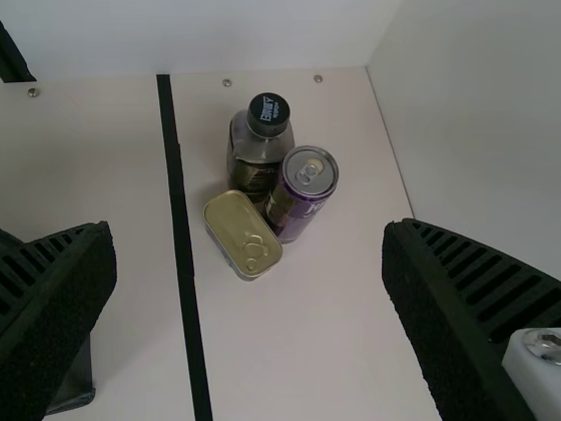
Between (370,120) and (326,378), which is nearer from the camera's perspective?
(326,378)

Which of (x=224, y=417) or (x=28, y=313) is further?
(x=224, y=417)

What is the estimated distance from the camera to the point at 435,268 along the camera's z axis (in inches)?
3.47

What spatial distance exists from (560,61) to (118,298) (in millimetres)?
482

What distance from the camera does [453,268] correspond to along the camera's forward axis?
88mm

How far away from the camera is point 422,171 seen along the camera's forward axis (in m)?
0.522

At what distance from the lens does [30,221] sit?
17.76 inches

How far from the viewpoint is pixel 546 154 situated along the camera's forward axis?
34.6 centimetres

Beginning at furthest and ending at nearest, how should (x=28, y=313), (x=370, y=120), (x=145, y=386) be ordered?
1. (x=370, y=120)
2. (x=145, y=386)
3. (x=28, y=313)

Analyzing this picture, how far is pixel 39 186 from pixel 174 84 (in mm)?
222

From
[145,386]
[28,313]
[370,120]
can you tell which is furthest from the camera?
[370,120]

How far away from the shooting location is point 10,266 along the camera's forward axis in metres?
0.087

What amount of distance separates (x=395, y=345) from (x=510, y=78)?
31.7cm

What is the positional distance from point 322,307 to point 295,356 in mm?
65

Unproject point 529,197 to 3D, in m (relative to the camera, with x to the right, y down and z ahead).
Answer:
(0.234, -0.012, 0.368)

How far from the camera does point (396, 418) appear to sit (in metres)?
0.446

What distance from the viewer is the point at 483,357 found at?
66 millimetres

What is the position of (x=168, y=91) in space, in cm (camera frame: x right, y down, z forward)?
(-15.6, -16.6, 54.6)

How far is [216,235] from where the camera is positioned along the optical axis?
438mm

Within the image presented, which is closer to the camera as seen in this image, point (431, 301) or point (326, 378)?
point (431, 301)

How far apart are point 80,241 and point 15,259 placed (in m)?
0.015

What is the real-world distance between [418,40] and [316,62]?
0.519 ft

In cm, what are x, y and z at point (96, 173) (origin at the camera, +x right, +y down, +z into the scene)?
(-22.9, -4.5, 48.5)
